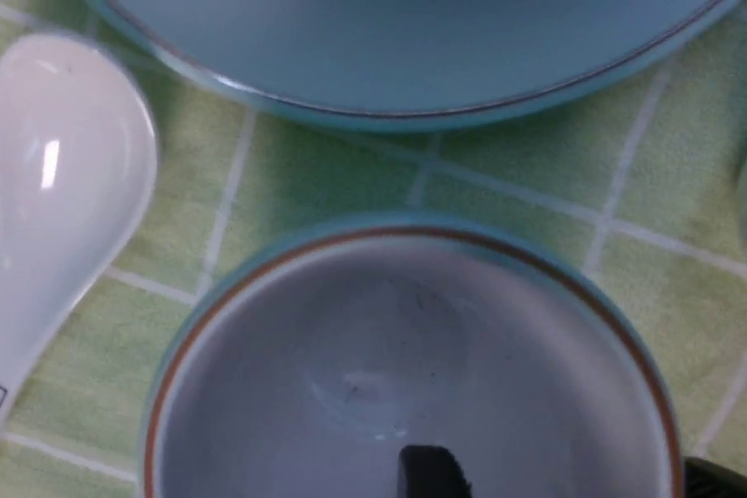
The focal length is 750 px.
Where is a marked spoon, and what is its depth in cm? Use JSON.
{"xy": [34, 251], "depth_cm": 16.7}
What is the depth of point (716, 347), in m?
0.16
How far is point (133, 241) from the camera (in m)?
0.17
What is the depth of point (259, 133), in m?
0.16
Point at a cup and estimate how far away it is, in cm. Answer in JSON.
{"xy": [343, 366], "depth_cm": 15.1}
